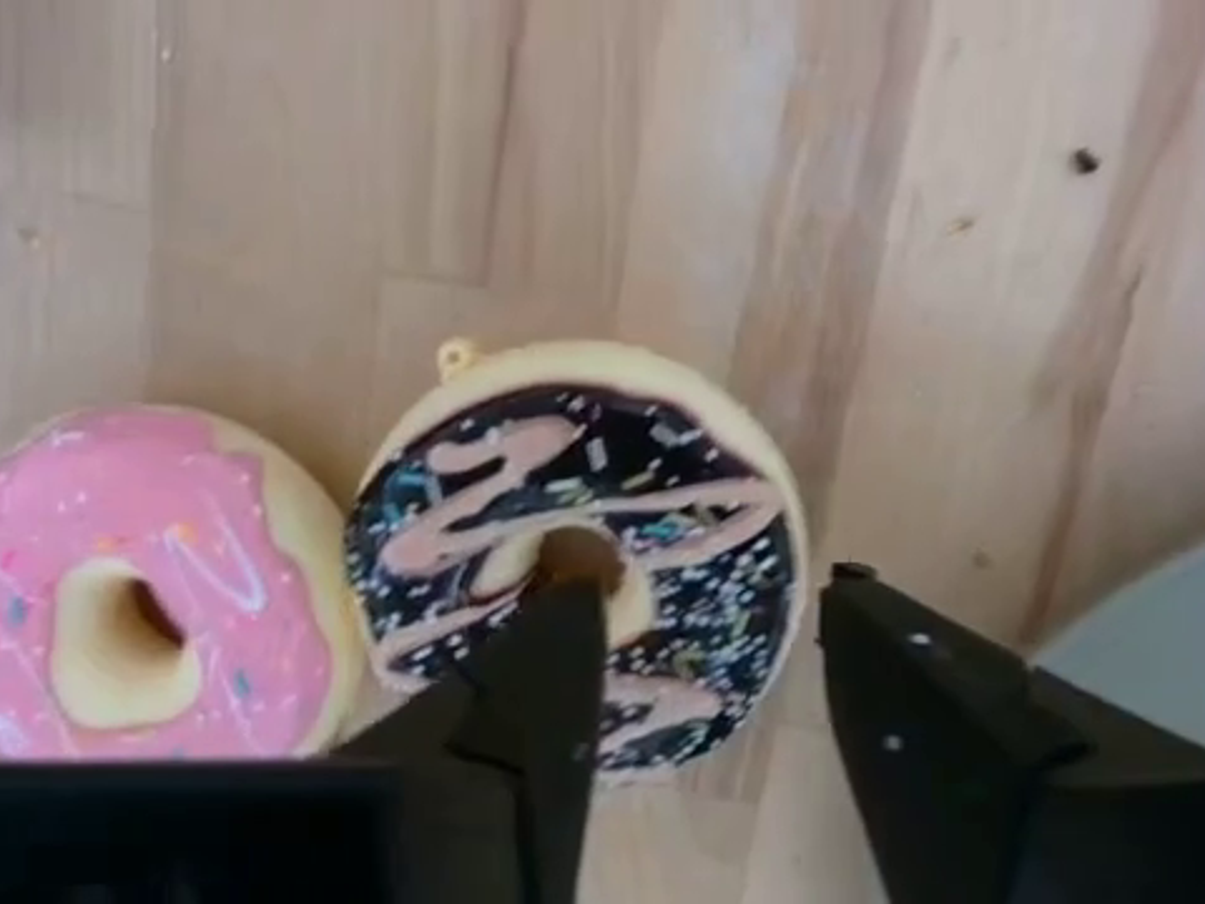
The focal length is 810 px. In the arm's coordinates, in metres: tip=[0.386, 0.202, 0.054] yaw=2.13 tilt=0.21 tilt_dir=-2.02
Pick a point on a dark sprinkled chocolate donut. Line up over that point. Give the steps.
Dark sprinkled chocolate donut: pixel (561, 455)
Where the gripper would land: (716, 537)
Error right in the picture ≈ -0.024 m
Error up in the picture ≈ 0.014 m
Picture right, in the arm's axes = (cos(yaw), sin(yaw)) = (cos(2.13), sin(2.13)) = (-0.531, 0.848)
Picture up, in the arm's axes = (-sin(yaw), cos(yaw)) = (-0.848, -0.531)
Move = error right × picture right + error up × picture up = -0.024 × (-0.531, 0.848) + 0.014 × (-0.848, -0.531) = (0.001, -0.028) m
Target = tip + move = (0.386, 0.202) + (0.001, -0.028) = (0.387, 0.174) m
Distance to move = √(0.001² + (-0.028)²) = 0.028 m
Lined up before the move (within 0.02 m)? 0.028 ≥ 0.02, so no
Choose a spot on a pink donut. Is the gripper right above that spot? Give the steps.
Pink donut: pixel (141, 513)
Where the gripper would land: (716, 537)
Error right in the picture ≈ -0.100 m
Error up in the picture ≈ 0.002 m
Picture right, in the arm's axes = (cos(yaw), sin(yaw)) = (cos(2.13), sin(2.13)) = (-0.531, 0.848)
Picture up, in the arm's axes = (-sin(yaw), cos(yaw)) = (-0.848, -0.531)
Move = error right × picture right + error up × picture up = -0.100 × (-0.531, 0.848) + 0.002 × (-0.848, -0.531) = (0.051, -0.086) m
Target = tip + move = (0.386, 0.202) + (0.051, -0.086) = (0.437, 0.116) m
Distance to move = √(0.051² + (-0.086)²) = 0.100 m
Lined up (within 0.02 m)? 0.100 ≥ 0.02, so no
